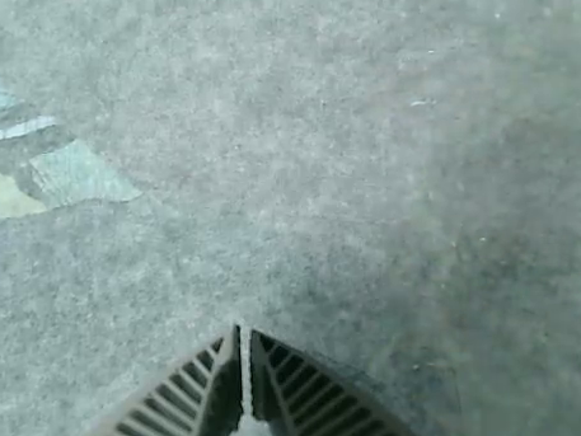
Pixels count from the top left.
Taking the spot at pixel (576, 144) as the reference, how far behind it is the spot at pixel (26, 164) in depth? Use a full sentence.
The extra depth of the spot at pixel (26, 164) over the spot at pixel (576, 144) is 34 millimeters.
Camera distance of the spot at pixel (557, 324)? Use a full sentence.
Seen from the camera, the spot at pixel (557, 324) lies at a depth of 142 millimeters.
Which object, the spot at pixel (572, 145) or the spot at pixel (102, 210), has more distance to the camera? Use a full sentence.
From the camera's viewpoint, the farther of the spot at pixel (572, 145) and the spot at pixel (102, 210) is the spot at pixel (102, 210).
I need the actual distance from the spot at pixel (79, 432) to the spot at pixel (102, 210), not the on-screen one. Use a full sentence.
Taking depth into account, the spot at pixel (79, 432) and the spot at pixel (102, 210) are 66 millimeters apart.
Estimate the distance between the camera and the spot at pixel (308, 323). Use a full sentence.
In this image, the depth of the spot at pixel (308, 323) is roughly 154 millimeters.
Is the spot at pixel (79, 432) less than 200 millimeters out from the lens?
Yep
